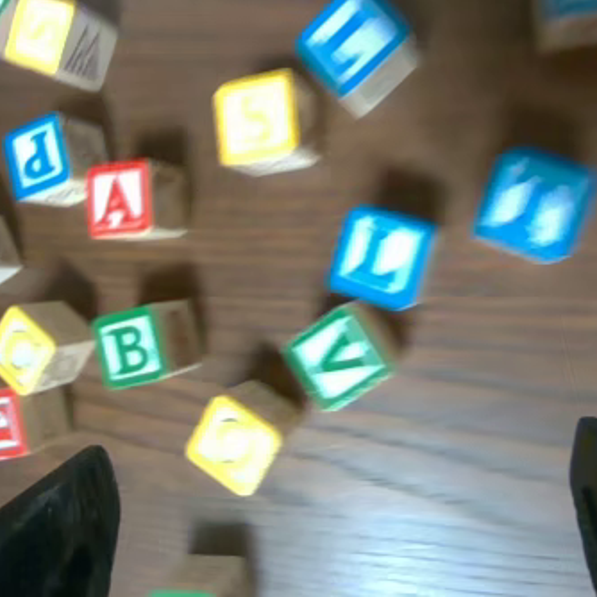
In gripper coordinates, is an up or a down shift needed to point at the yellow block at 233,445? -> down
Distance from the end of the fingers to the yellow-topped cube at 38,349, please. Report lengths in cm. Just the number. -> 19.6
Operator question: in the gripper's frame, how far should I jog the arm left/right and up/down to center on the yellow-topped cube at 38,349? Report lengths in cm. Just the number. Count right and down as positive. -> (-12.4, 6.2)
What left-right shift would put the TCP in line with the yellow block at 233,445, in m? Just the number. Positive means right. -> -0.036
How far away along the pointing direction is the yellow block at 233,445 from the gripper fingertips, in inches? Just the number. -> 4.0
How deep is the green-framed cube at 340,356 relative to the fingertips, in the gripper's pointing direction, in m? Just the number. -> 0.106
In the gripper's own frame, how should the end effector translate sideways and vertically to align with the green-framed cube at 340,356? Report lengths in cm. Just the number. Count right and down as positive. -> (0.5, 4.3)
